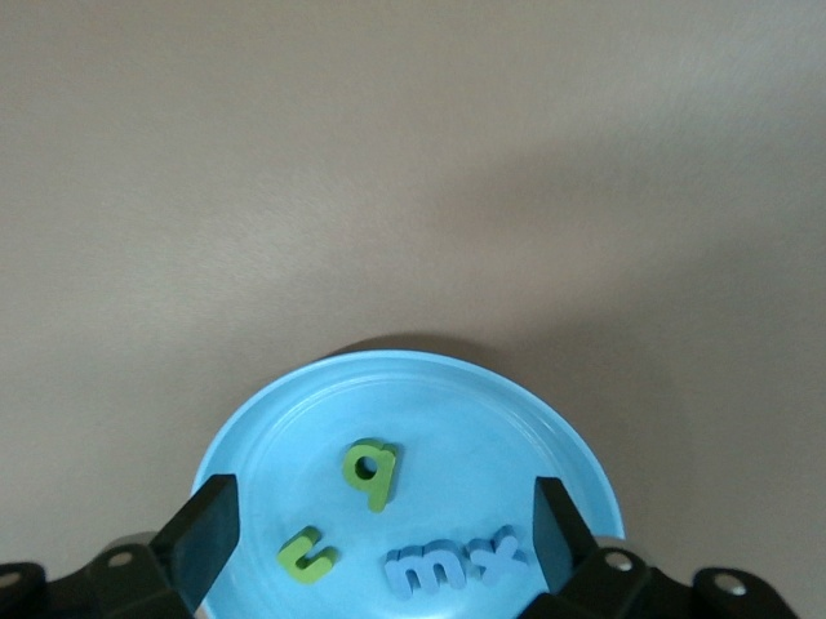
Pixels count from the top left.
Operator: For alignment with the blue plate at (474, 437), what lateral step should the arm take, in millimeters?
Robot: 37 right
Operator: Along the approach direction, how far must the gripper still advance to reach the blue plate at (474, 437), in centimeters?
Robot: 7.0
